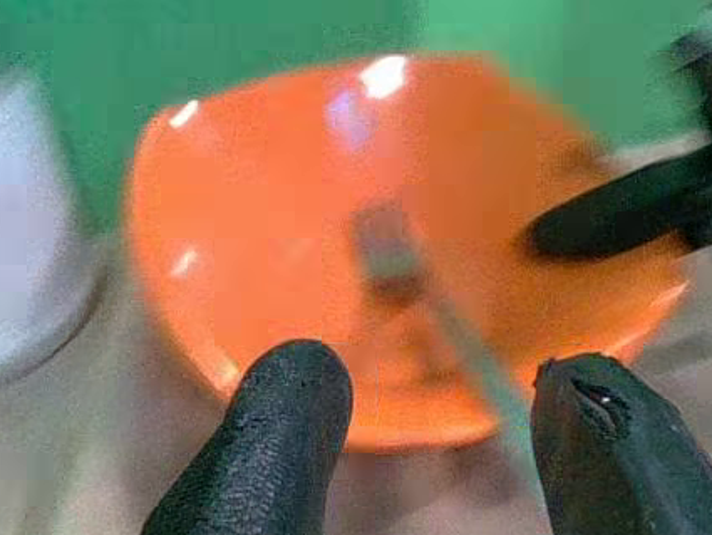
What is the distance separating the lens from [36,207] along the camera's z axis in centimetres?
27.1

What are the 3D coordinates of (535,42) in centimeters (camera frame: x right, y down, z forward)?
(9.8, -12.2, 38.0)

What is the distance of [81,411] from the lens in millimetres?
259

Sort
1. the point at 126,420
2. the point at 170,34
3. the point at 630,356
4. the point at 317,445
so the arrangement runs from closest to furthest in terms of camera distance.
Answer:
the point at 317,445 < the point at 630,356 < the point at 126,420 < the point at 170,34

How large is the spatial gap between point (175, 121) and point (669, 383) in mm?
220

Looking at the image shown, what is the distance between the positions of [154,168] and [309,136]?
0.078 meters

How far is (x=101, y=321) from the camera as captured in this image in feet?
0.978

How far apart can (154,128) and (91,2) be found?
0.263ft

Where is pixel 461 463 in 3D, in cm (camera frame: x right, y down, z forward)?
(3.7, 6.8, 23.2)

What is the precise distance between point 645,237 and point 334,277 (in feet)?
0.408

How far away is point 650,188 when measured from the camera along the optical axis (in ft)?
0.771

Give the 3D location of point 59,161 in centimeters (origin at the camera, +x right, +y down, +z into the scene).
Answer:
(-12.6, -4.4, 29.8)

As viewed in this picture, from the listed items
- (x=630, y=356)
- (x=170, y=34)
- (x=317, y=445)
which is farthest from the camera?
(x=170, y=34)

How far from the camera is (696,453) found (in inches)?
2.66

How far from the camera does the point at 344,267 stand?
297 mm

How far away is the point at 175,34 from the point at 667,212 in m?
0.230

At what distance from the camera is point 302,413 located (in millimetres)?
77

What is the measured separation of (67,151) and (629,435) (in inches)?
12.83

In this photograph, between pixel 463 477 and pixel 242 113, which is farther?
pixel 242 113

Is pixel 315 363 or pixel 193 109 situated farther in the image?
pixel 193 109

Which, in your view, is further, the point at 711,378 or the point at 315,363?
the point at 711,378

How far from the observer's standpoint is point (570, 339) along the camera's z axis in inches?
8.82

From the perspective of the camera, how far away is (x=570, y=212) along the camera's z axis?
26.2cm
